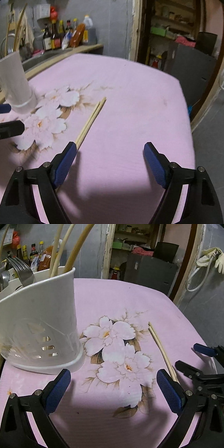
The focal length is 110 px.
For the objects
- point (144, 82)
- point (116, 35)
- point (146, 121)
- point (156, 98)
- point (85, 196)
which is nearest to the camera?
point (85, 196)

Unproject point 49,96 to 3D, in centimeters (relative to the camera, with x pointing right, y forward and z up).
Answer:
(-14.2, 21.0, 3.7)

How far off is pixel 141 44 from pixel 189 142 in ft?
2.970

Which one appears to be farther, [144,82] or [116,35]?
[116,35]

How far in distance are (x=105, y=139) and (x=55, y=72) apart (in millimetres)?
295

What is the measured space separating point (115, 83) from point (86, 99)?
0.278 ft

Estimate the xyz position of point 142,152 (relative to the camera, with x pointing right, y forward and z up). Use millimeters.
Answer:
(41, 129, -54)

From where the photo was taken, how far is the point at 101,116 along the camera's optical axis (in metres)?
0.175

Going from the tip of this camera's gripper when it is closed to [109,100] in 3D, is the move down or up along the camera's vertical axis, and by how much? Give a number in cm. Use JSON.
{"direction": "up", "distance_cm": 6.2}

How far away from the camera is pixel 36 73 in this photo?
320mm

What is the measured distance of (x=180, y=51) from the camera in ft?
2.386

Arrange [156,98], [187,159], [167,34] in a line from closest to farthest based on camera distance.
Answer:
[187,159] < [156,98] < [167,34]

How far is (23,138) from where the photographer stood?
0.411 feet

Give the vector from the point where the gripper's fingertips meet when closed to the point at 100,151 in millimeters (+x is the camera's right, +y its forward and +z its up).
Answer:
(-13, 2, -11)

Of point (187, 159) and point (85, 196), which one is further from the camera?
point (187, 159)

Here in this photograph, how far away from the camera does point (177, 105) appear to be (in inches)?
7.99

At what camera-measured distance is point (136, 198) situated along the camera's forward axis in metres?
0.087

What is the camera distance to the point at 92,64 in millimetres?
330

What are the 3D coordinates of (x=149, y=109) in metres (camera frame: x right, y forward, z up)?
(0.070, 0.188, 0.004)

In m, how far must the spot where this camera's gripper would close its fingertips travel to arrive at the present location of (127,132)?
0.036

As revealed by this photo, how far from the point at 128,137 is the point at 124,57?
2.347ft

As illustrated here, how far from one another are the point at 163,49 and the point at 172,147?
6.368 feet

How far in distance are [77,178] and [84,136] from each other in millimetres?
61

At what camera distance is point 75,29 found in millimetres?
562

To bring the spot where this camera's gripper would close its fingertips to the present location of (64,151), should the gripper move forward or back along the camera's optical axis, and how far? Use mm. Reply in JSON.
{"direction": "back", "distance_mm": 41}

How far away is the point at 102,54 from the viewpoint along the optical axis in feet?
2.445

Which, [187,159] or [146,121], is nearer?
[187,159]
